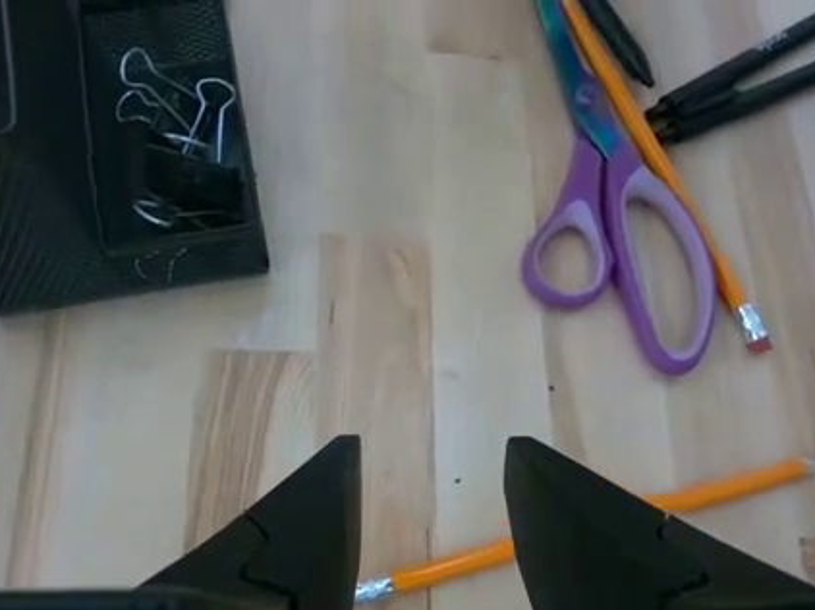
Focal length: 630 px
If we only count the gripper's forward direction, how far is the purple-handled scissors at [609, 182] from the fingertips?
about 17.4 cm
15 cm forward along the gripper axis — would that still leave it short of the orange pencil at [719, 491]?
nope
For alignment with the orange pencil at [719, 491], would you move the gripper left or right?
right
Q: in the gripper's own frame, how should the end effector translate to align with the purple-handled scissors at [609, 182]?
right: 8.5 cm and up: 3.4 cm
up or down, end-effector frame, gripper line to the orange pencil at [719, 491], how far
down: 7.1 cm
